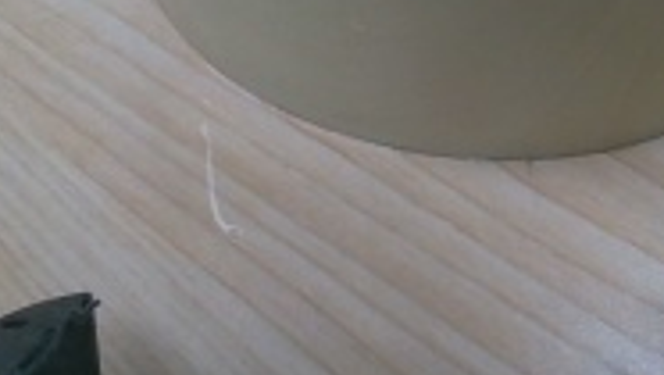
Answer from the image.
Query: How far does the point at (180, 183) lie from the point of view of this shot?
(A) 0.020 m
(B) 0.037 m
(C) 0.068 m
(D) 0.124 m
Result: D
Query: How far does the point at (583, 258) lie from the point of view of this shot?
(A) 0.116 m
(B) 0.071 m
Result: A
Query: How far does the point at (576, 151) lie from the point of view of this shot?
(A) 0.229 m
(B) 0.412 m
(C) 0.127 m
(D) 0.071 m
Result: C
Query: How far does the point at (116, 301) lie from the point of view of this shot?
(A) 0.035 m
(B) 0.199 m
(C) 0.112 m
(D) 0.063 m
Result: C
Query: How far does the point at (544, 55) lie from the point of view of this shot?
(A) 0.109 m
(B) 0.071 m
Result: A
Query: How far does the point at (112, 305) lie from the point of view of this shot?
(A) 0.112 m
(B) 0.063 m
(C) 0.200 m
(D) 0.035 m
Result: A
